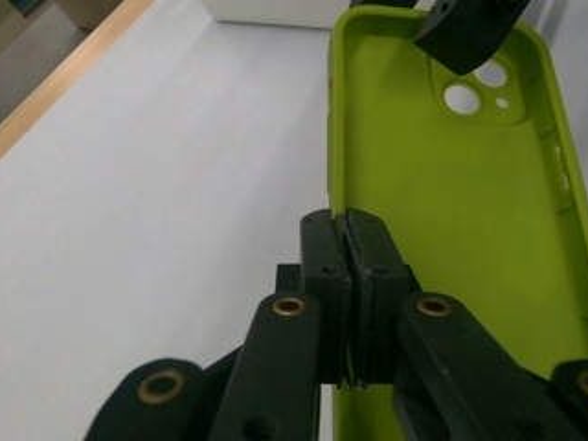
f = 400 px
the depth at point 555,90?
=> 12.1 centimeters.
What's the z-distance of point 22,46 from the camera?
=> 192.7 centimeters.
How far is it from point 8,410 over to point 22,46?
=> 225.6 centimeters.
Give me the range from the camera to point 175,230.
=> 26.3 centimeters.
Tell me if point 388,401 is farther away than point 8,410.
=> No.
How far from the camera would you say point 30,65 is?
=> 181.3 centimeters.
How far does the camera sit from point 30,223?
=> 31.0 centimeters.
